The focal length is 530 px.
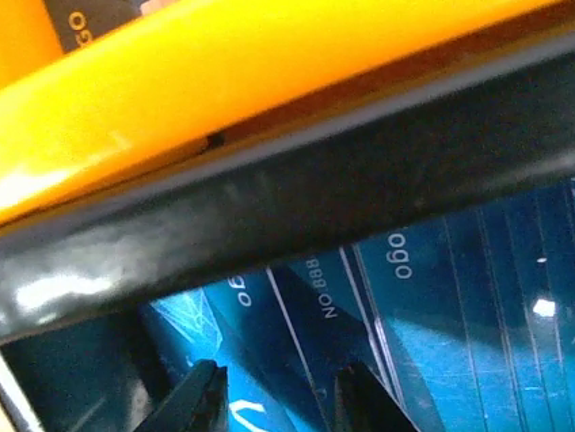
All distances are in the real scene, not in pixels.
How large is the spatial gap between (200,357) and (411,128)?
0.287 ft

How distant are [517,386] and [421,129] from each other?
94 mm

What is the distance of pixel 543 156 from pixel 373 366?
0.085 metres

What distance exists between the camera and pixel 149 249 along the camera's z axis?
46mm

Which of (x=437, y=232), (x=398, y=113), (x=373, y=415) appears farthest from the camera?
(x=437, y=232)

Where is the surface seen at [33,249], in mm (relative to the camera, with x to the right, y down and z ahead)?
(-24, 3, 49)

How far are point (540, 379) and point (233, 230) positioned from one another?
0.095 meters

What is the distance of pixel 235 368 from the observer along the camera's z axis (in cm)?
11.1

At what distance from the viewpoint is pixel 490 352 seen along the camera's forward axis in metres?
0.114

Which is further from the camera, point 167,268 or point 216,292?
point 216,292

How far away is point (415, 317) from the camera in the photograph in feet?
0.373

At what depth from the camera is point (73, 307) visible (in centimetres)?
4.9

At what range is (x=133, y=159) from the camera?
0.051m

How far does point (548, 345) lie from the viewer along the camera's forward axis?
11.1 centimetres

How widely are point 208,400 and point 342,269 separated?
4.2 cm

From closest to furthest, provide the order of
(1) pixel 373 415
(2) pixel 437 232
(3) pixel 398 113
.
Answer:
1. (3) pixel 398 113
2. (1) pixel 373 415
3. (2) pixel 437 232

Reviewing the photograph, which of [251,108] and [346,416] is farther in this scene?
[346,416]

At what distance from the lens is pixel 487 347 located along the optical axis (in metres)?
0.113

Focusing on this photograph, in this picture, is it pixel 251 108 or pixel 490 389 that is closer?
pixel 251 108

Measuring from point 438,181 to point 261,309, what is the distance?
0.245ft

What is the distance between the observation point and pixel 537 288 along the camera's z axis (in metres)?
0.108

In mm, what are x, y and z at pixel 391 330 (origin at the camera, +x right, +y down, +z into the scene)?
(22, 24, 115)

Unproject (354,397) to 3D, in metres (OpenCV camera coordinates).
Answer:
(0.010, 0.026, 0.077)
